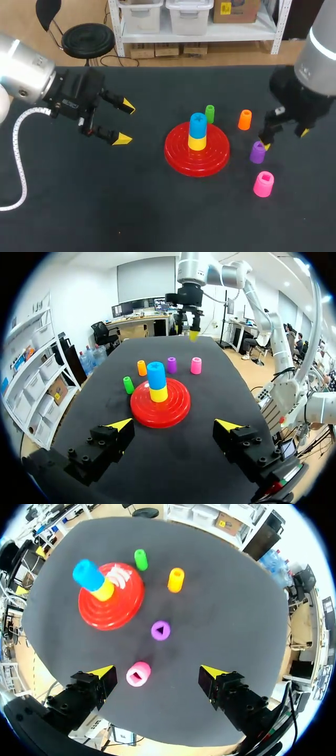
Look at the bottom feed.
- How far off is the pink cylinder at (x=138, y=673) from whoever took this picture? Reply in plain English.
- Judging by eye, the pink cylinder at (x=138, y=673) is 17.8 cm from the camera.
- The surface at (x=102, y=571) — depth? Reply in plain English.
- In this image, the depth of the surface at (x=102, y=571) is roughly 22.7 cm.
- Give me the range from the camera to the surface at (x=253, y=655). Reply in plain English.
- The picture puts the surface at (x=253, y=655) at a depth of 24.2 cm.
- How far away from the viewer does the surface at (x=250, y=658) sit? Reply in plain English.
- In camera coordinates, the surface at (x=250, y=658) has a depth of 24.1 cm.
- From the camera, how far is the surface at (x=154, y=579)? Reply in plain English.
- In this image, the depth of the surface at (x=154, y=579) is roughly 25.4 cm.
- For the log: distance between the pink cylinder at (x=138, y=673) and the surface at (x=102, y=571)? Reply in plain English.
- The pink cylinder at (x=138, y=673) and the surface at (x=102, y=571) sit about 25.1 cm from each other.
